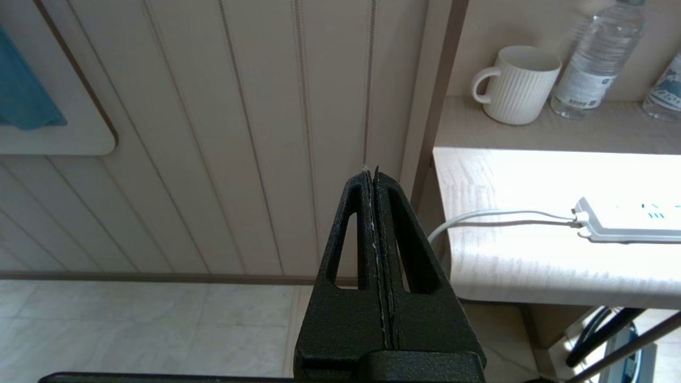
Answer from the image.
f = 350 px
Behind the point at (624,301), at a greater camera distance, sits the point at (537,159), by 10 centimetres.
The direct distance between the point at (450,153) and the point at (664,258) works out to 26 centimetres.
The straight-line distance between the point at (611,55) and the point at (624,301) is 33 centimetres.
Between the point at (299,309) and the point at (611,55), the one closer to the camera is the point at (611,55).
The point at (450,153) has a depth from the camera of 49 centimetres.
When the point at (287,232) and the point at (664,258) are compared by camera distance, the farther is the point at (287,232).
